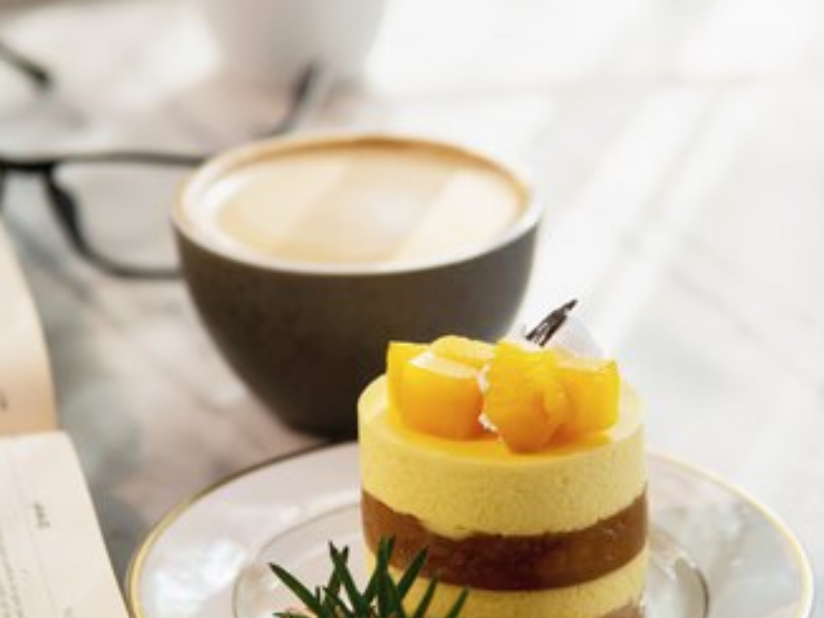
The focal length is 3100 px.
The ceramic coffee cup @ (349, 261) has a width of 0.09 m.
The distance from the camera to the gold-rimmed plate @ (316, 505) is 0.77 m.
